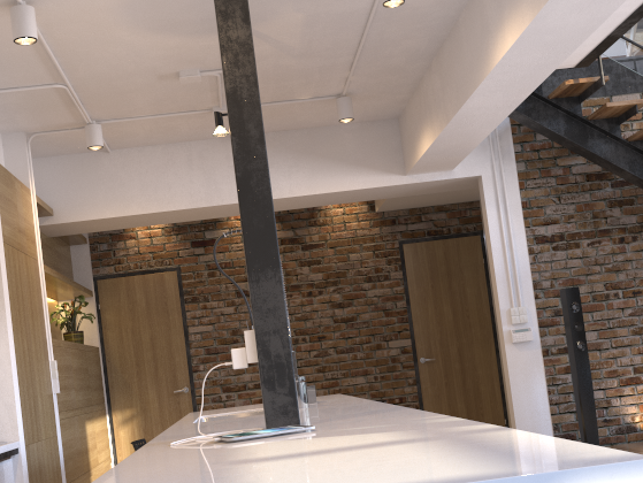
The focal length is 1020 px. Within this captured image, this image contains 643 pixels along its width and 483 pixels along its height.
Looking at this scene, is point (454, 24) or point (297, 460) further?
point (454, 24)

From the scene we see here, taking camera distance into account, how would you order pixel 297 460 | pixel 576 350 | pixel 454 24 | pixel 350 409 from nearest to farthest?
pixel 297 460
pixel 350 409
pixel 454 24
pixel 576 350

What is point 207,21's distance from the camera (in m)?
5.22

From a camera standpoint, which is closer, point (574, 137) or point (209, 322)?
point (574, 137)

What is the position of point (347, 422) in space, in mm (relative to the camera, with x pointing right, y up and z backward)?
(74, -505, -2819)

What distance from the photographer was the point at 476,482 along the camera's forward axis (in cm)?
126

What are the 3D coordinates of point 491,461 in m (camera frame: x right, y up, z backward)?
(0.25, -0.32, -1.46)

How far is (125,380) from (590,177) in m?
4.40

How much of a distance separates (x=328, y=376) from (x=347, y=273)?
0.97 meters

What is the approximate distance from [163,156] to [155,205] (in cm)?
37

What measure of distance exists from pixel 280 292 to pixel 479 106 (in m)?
3.22

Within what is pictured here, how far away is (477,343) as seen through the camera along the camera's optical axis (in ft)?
31.0

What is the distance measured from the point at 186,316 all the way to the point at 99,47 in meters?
4.26

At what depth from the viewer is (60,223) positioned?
7585 mm

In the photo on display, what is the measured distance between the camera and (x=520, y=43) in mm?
4752

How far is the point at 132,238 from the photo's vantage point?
30.7 feet

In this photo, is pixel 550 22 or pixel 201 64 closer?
pixel 550 22

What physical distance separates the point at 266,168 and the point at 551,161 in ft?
17.3

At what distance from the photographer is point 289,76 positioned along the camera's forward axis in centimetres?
638

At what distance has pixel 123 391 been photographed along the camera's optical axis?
916 centimetres

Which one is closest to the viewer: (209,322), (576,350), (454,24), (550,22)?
(550,22)

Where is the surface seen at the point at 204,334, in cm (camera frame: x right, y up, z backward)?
(-108, -85, -929)

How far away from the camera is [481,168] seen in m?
7.87
